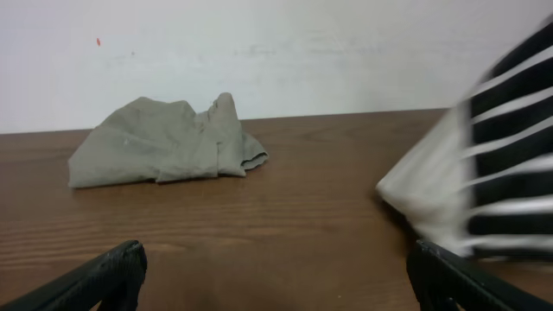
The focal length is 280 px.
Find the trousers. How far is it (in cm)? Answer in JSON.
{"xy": [164, 151], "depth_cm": 42.0}
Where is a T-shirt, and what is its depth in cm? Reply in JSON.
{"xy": [492, 173], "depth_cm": 23.4}
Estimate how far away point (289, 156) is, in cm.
48.7
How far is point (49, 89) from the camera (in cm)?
52.5
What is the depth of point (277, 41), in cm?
55.8
